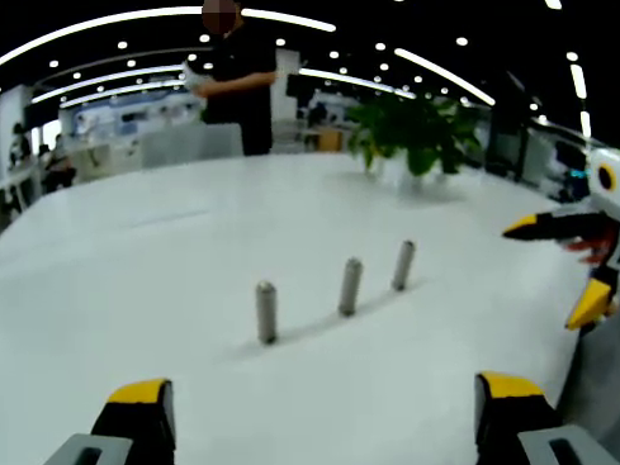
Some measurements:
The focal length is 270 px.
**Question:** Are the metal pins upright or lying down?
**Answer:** Standing upright

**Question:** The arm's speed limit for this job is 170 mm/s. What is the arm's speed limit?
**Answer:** The arm's speed limit is 170 mm/s.

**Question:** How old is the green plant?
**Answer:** Can't tell from the photo

**Question:** I want to know how far the pins at (350, 285) is from the camera. Give it in inches.
**Answer:** 9.3

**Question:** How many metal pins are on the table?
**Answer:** There are three metal pins on the table.

**Question:** Would the point at (441, 342) be farther from the viewpoint than the point at (135, 89)? Reply YES or NO.
**Answer:** NO.

**Question:** Tell me how far into the scene the point at (166, 110) sits, measured from the camera. Give it in inches.
**Answer:** 162.7

